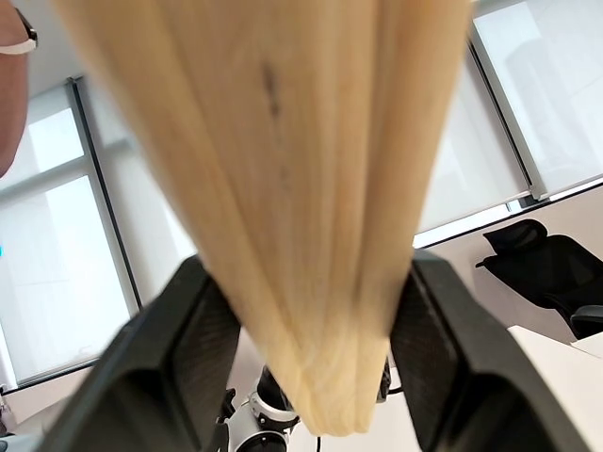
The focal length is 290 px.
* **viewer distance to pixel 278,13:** 4 cm.
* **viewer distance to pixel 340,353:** 9 cm.
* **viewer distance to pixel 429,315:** 6 cm.
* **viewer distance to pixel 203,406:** 7 cm.
